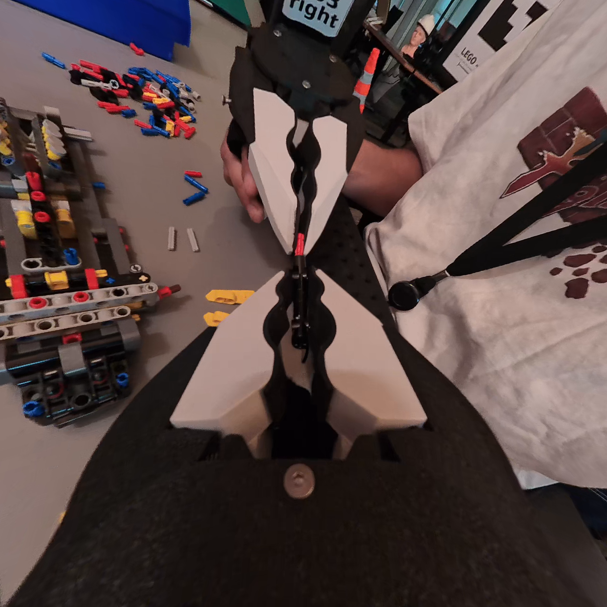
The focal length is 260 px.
As far as I can tell, the surface at (x=331, y=17) is 17cm from the camera.
As far as I can tell, the surface at (x=585, y=96) is 20cm from the camera.
As far as I can tell, the surface at (x=141, y=436) is 6cm from the camera.
As far as I can tell, the surface at (x=572, y=566) is 24cm from the camera.
